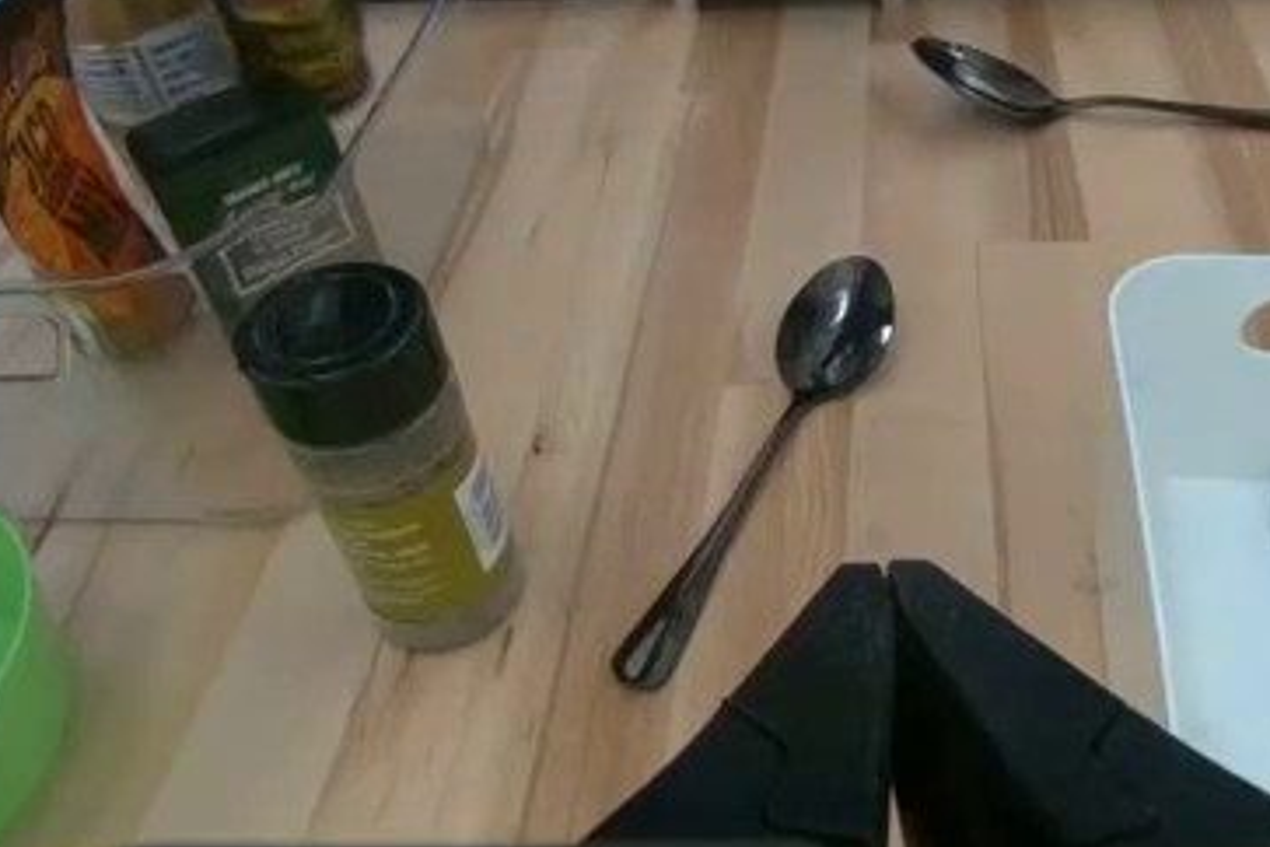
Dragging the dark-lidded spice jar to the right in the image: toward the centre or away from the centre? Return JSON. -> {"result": "toward the centre"}
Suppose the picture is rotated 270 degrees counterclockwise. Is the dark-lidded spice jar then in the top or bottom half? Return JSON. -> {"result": "top"}
